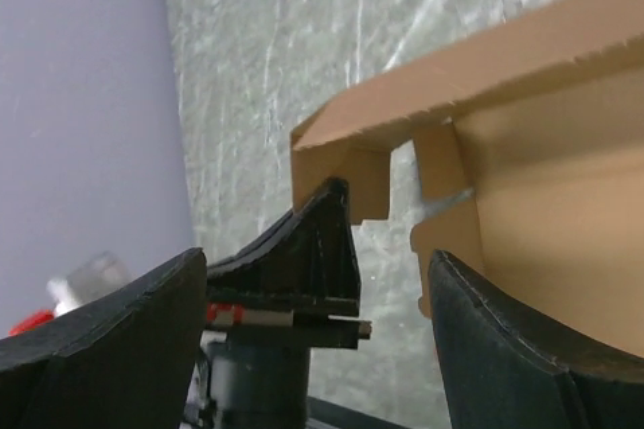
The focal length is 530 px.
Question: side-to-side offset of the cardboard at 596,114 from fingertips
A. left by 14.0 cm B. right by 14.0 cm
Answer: B. right by 14.0 cm

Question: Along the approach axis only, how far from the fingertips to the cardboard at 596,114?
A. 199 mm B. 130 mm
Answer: B. 130 mm

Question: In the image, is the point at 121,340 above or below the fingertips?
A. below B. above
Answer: A. below

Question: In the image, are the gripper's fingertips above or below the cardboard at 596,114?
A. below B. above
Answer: A. below

